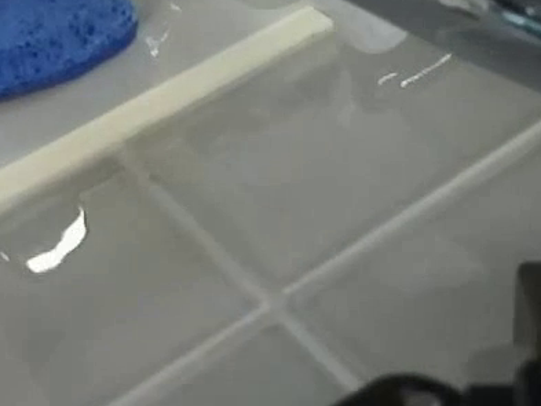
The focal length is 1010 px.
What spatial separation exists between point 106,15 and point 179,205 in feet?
0.282

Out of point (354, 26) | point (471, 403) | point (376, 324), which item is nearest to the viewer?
point (471, 403)

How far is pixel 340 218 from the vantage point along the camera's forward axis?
0.330 m

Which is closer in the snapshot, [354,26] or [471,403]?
[471,403]

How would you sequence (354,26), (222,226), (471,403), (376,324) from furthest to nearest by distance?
(354,26) > (222,226) > (376,324) > (471,403)

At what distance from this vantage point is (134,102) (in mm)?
376

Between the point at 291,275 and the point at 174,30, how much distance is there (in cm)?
12.8

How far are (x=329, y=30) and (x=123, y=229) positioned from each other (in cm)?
11.9

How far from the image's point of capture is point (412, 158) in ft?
1.130

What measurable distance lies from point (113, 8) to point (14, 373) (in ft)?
0.476

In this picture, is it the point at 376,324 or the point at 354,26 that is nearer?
the point at 376,324

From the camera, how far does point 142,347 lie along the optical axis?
12.07 inches

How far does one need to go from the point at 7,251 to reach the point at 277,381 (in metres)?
0.106

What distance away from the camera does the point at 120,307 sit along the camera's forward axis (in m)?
0.318

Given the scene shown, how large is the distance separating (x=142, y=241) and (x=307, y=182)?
0.190 ft

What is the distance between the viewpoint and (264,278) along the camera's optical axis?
0.318m

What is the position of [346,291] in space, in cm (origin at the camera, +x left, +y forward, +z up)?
(-2.4, 31.0, -2.7)

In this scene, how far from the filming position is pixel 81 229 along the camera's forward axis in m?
0.343

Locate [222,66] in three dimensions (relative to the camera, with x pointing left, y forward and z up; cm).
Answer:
(1.7, 38.5, 5.1)

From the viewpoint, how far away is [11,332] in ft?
1.041

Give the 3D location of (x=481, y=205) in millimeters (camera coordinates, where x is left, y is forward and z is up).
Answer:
(-69, 326, -1)

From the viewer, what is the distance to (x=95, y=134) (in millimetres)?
369

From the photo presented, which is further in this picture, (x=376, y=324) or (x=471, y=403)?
(x=376, y=324)
